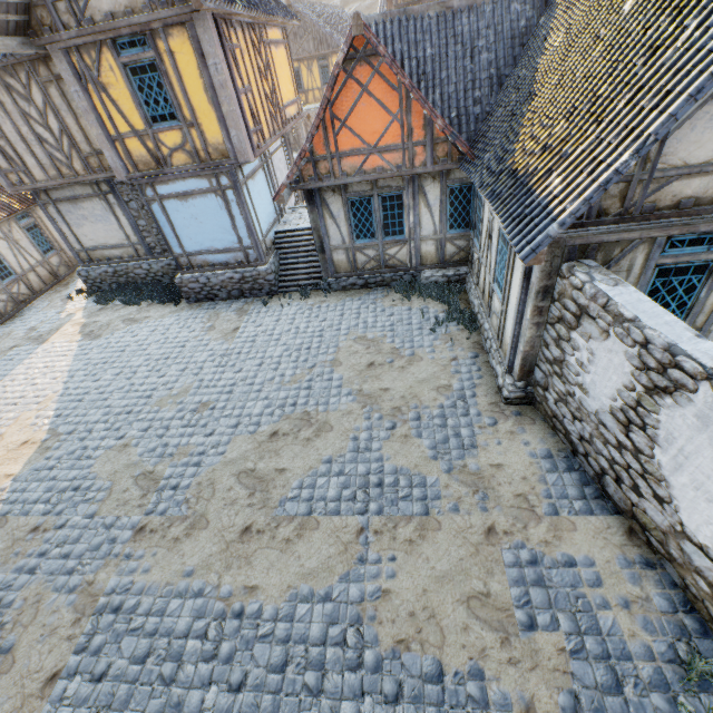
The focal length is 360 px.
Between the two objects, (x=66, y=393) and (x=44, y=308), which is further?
(x=44, y=308)

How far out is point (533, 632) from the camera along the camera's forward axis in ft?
14.9

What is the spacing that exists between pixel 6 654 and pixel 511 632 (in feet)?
23.6

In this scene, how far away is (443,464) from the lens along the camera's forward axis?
650 cm

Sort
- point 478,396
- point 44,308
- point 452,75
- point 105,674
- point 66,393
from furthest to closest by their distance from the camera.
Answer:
1. point 44,308
2. point 66,393
3. point 452,75
4. point 478,396
5. point 105,674

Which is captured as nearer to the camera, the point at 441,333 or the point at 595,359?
the point at 595,359

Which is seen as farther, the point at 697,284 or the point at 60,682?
the point at 697,284

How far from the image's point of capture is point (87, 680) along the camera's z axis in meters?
4.85

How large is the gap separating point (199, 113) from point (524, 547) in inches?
462

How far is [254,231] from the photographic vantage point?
11000mm

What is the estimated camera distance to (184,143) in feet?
31.3

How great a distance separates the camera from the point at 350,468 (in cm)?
671

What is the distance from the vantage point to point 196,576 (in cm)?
565

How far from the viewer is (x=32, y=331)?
41.7 feet

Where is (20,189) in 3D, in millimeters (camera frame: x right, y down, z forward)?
(-10835, -5373, 11500)

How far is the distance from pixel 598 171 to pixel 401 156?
5469mm

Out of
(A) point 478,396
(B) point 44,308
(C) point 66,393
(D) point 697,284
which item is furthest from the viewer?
(B) point 44,308

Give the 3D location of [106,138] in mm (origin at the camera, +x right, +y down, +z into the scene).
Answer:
(-6703, -5837, 9555)

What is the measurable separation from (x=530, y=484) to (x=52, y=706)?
24.5 feet

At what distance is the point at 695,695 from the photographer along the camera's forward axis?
3951mm

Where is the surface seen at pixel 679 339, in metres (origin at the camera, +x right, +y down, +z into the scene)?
(3.61, -0.19, 3.99)

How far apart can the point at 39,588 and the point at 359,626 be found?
211 inches

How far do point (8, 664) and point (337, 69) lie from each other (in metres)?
11.3
